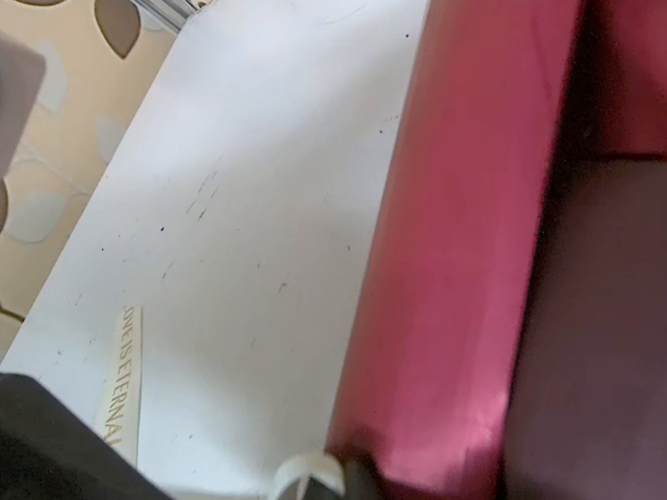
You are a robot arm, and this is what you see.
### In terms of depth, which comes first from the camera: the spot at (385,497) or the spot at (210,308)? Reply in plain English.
the spot at (385,497)

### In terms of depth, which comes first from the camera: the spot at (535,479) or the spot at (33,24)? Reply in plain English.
the spot at (535,479)

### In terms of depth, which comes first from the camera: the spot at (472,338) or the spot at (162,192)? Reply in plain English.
the spot at (472,338)

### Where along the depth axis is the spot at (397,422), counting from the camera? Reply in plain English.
Roughly 9.8 centimeters.

